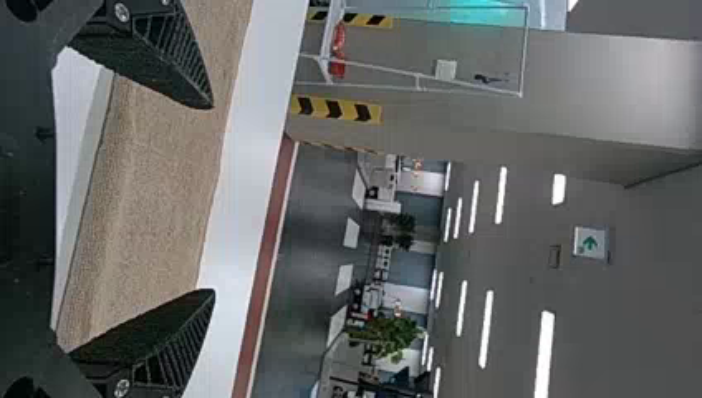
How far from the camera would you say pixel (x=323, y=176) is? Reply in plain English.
The camera is 448 cm from pixel (x=323, y=176).
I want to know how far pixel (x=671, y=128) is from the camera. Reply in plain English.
The camera is 201 cm from pixel (x=671, y=128).
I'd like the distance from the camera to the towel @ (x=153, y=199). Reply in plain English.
Roughly 35 cm.
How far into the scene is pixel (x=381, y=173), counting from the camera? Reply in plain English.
Pixel (x=381, y=173) sits about 890 cm away.
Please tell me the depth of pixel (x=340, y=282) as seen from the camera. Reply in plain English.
Looks like 693 cm.
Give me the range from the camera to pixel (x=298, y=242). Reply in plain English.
The depth is 383 cm.
